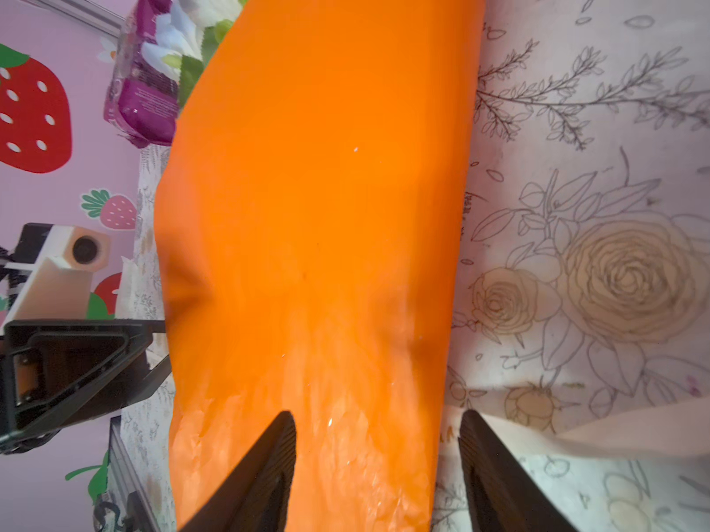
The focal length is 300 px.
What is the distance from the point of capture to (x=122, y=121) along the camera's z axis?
0.388 metres

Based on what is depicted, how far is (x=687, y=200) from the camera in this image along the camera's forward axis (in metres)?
0.084

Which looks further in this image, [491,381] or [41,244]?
[41,244]

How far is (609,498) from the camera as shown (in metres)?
0.095

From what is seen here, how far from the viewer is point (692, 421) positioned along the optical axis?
0.269ft

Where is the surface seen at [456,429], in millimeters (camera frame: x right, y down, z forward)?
(47, 69, 134)

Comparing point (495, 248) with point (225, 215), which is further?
point (225, 215)

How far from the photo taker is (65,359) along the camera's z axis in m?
0.214

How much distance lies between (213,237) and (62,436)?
68.3 centimetres

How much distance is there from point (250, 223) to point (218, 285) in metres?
0.056

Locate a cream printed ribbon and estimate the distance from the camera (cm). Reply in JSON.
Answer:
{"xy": [647, 437], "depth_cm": 8.9}

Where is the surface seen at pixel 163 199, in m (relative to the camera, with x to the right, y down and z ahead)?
(-0.155, -0.051, 0.255)

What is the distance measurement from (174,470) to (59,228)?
0.646 ft

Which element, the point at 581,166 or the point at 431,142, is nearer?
the point at 581,166

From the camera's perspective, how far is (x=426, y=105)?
0.127 meters

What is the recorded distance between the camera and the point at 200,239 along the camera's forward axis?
0.754 ft

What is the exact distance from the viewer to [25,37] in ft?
1.757

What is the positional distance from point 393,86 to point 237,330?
0.168 metres
